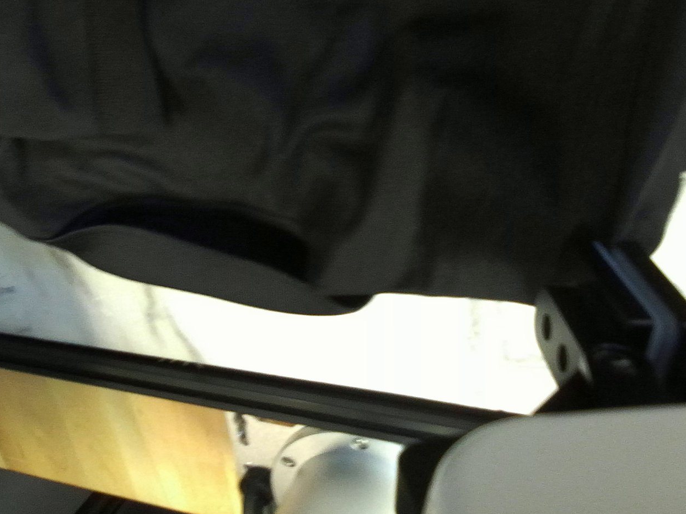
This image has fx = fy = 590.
The distance between the lens and point (194, 308) is 34.6 cm.
In this image, the depth of point (119, 503) is roughly 75.9 cm.
Point (684, 277) appears at a camera distance of 24.7 cm.
